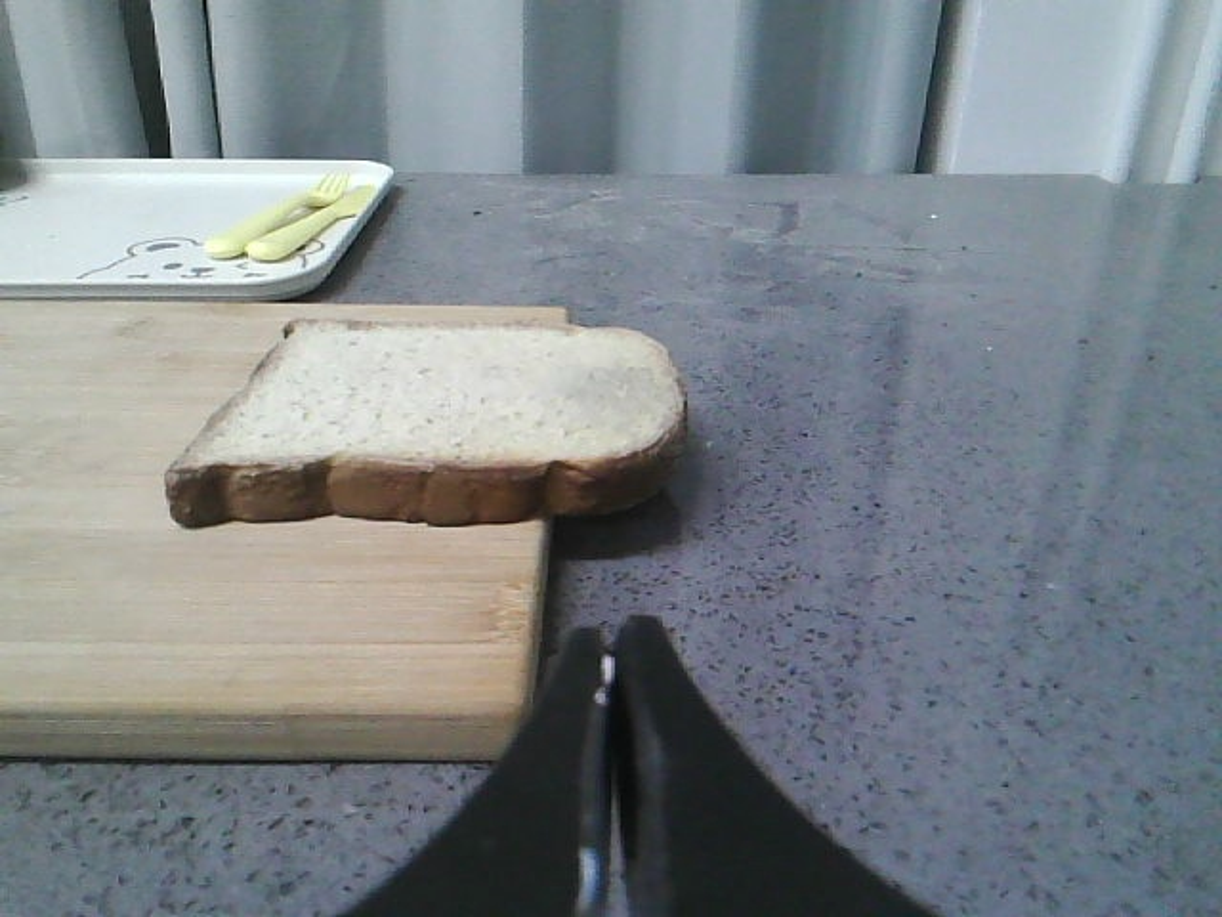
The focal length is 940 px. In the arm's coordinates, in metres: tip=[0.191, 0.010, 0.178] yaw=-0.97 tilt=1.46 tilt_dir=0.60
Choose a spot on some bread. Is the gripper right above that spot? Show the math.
Bread: at (428, 421)
Spot straight below the gripper: below the picture
Error right in the picture ~ -0.057 m
Error up in the picture ~ 0.158 m
Picture right, in the arm's axes = (cos(yaw), sin(yaw)) = (cos(-0.97), sin(-0.97)) = (0.565, -0.825)
Picture up, in the arm's axes = (-sin(yaw), cos(yaw)) = (0.825, 0.565)
Move = error right * picture right + error up * picture up = -0.057 * (0.565, -0.825) + 0.158 * (0.825, 0.565) = (0.098, 0.136) m
Target = tip + move = (0.191, 0.010) + (0.098, 0.136) = (0.289, 0.146) m
Length of the move = sqrt(0.098**2 + 0.136**2) = 0.168 m
Lined up (within 0.02 m)? 0.168 >= 0.02, so no
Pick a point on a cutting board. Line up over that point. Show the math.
Cutting board: at (231, 612)
Spot straight below the gripper: below the picture
Error right in the picture ~ -0.094 m
Error up in the picture ~ 0.091 m
Picture right, in the arm's axes = (cos(yaw), sin(yaw)) = (cos(-0.97), sin(-0.97)) = (0.565, -0.825)
Picture up, in the arm's axes = (-sin(yaw), cos(yaw)) = (0.825, 0.565)
Move = error right * picture right + error up * picture up = -0.094 * (0.565, -0.825) + 0.091 * (0.825, 0.565) = (0.022, 0.129) m
Target = tip + move = (0.191, 0.010) + (0.022, 0.129) = (0.213, 0.139) m
Length of the move = sqrt(0.022**2 + 0.129**2) = 0.131 m
Lined up already (within 0.02 m)? 0.131 >= 0.02, so no
